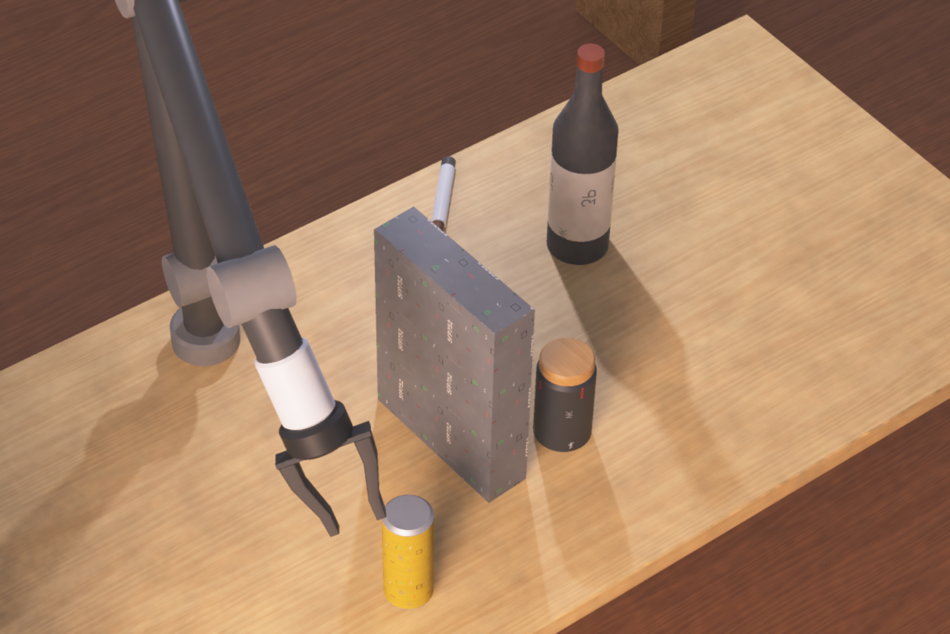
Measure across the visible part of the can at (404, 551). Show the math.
True size ≈ 5.2 cm
Endpoints: (382, 551), (433, 551)
Size in pixels = 433 − 382 = 51 px
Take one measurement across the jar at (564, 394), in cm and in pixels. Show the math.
True size ≈ 6.4 cm
Endpoints: (535, 393), (594, 396)
Size in pixels = √((594 − 535)² + (396 − 393)²) = 59 px
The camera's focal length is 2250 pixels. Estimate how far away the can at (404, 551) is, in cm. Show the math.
Depth = focal length × true size / size in pixels = 2250 × 5.2 / 51 = 229.4 cm
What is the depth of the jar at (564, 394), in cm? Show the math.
Depth = focal length × true size / size in pixels = 2250 × 6.4 / 59 = 244.1 cm
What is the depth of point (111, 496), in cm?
245.4
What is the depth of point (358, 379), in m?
2.574
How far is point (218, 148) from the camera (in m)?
2.160
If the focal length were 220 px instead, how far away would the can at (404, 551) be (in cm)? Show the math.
Depth = focal length × true size / size in pixels = 220 × 5.2 / 51 = 22.4 cm
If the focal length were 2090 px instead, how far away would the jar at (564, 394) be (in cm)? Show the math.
Depth = focal length × true size / size in pixels = 2090 × 6.4 / 59 = 226.7 cm
